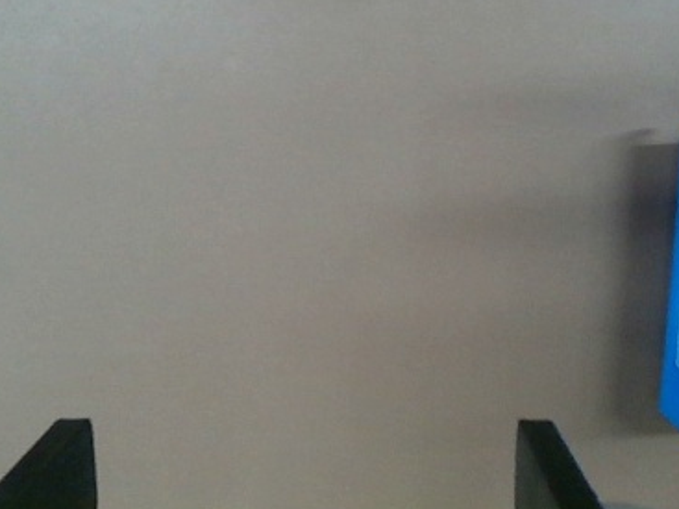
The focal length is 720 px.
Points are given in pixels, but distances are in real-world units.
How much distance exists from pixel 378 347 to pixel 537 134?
0.226m

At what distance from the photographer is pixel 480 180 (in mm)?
589

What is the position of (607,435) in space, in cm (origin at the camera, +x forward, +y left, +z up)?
(65.0, -24.0, -16.1)

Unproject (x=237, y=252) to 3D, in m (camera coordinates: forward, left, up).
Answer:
(0.613, 0.086, 0.002)

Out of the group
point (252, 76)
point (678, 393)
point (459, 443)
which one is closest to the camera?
point (252, 76)

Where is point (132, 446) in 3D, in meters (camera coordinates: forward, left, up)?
(0.671, 0.189, -0.174)

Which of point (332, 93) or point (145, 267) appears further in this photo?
point (145, 267)

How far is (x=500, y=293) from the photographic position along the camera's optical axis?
615 mm

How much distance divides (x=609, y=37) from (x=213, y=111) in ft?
1.059

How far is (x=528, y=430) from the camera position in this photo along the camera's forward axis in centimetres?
15.0

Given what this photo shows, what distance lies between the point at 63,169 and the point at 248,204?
157 millimetres

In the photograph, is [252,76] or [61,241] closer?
[252,76]

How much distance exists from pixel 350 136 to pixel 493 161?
4.69 inches

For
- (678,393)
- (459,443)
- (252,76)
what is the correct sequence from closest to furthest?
(252,76) < (678,393) < (459,443)

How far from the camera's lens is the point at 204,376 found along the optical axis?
64.8 cm

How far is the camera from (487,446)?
0.657 m

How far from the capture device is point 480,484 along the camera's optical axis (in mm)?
669

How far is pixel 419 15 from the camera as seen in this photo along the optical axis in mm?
553

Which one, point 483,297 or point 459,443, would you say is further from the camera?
point 459,443

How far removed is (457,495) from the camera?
2.208ft

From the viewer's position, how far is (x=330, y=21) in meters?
0.558

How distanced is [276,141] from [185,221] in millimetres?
103

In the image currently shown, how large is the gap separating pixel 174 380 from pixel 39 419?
5.20 inches
